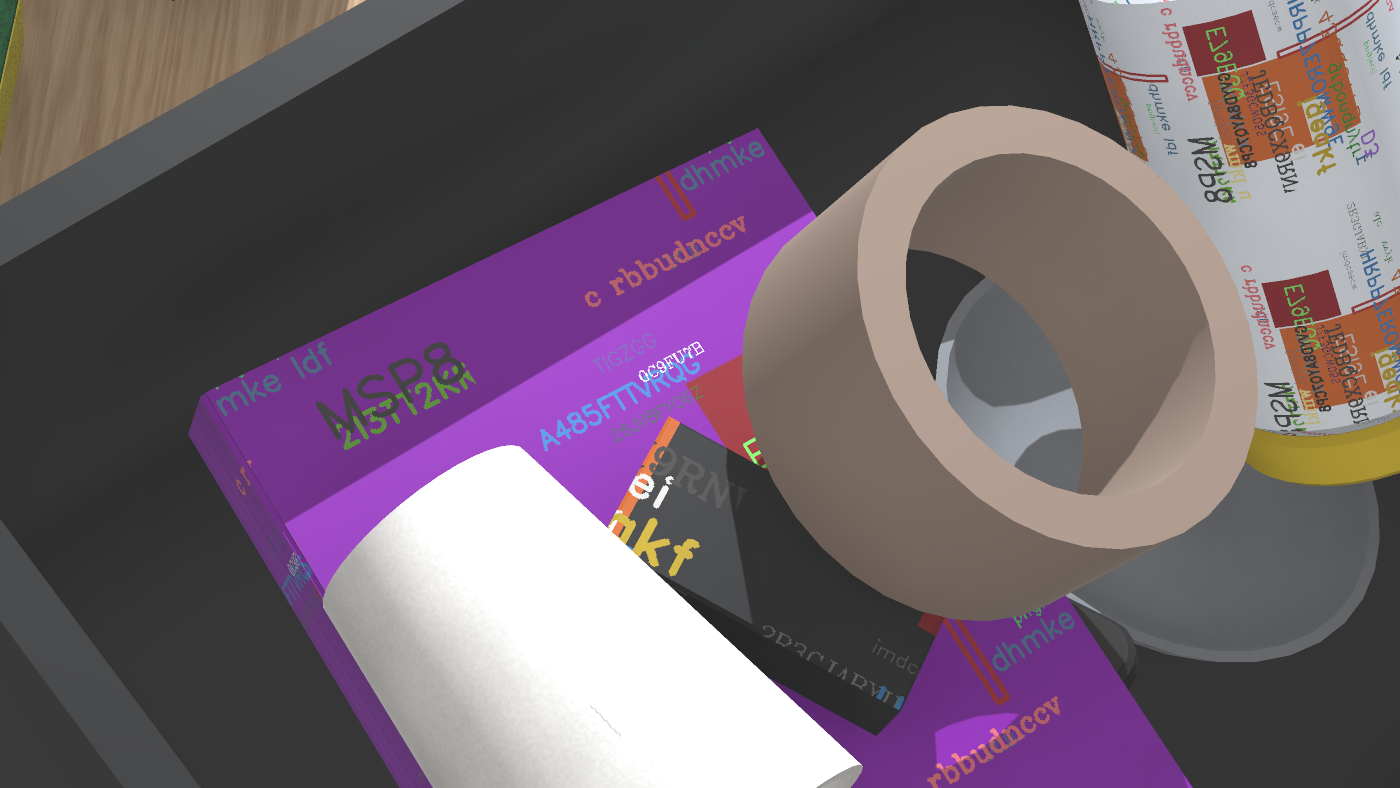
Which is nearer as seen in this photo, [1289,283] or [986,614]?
[986,614]

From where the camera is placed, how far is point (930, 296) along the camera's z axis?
0.713m

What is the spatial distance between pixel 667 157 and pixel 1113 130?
0.137m

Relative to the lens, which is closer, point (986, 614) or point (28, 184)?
point (986, 614)

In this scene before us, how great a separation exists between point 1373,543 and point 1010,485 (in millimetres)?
191

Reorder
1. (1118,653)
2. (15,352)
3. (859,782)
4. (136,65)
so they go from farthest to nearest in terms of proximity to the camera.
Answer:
1. (136,65)
2. (1118,653)
3. (859,782)
4. (15,352)

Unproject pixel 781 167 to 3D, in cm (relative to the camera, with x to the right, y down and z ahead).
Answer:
(1.9, -5.3, 60.0)

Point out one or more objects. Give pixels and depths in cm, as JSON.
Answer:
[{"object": "box", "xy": [770, 580], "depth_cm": 53.4}]

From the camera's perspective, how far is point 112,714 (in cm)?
44.6

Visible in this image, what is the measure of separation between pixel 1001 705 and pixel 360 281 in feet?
0.616

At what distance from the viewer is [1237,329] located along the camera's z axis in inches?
21.35

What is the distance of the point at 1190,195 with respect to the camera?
598 millimetres

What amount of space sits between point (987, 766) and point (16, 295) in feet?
0.752

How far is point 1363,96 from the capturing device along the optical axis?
0.579 meters

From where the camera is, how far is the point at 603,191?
70.1cm

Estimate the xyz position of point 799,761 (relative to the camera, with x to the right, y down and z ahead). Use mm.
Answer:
(18, 68, 472)

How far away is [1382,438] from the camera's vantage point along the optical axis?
0.619m

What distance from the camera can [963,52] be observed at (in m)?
0.748
